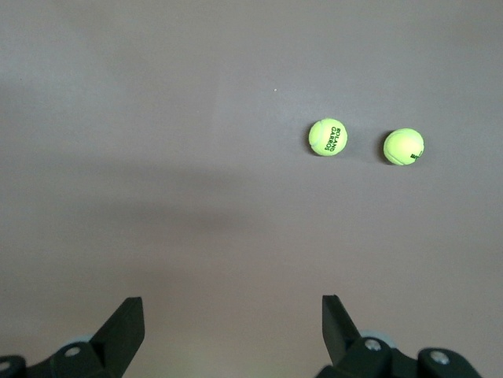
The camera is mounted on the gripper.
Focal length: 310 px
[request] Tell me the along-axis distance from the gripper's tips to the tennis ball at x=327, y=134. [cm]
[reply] ~39.1 centimeters
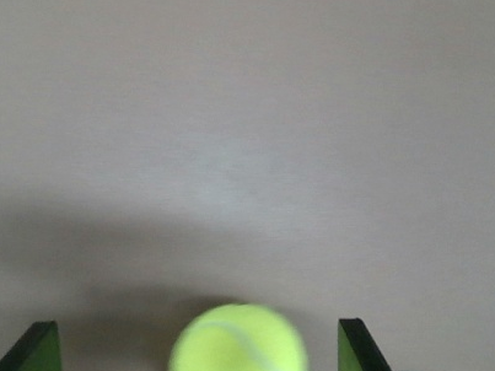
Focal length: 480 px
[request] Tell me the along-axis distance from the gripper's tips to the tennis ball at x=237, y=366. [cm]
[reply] ~5.4 centimeters
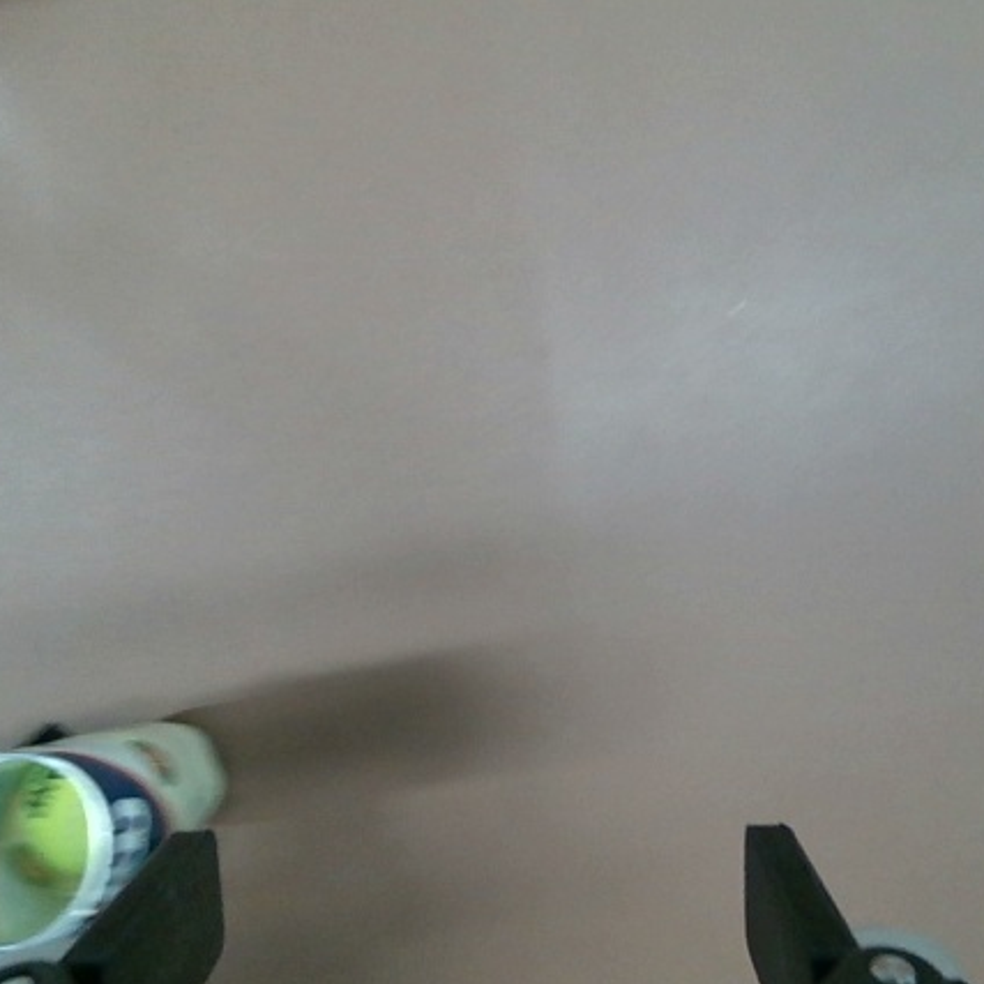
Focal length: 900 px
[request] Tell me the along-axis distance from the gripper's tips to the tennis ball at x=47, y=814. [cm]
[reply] ~22.5 centimeters
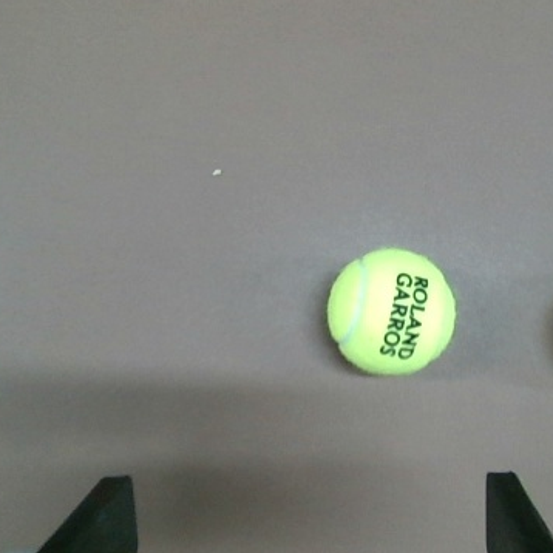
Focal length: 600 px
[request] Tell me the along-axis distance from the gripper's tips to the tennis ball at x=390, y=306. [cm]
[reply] ~14.1 centimeters
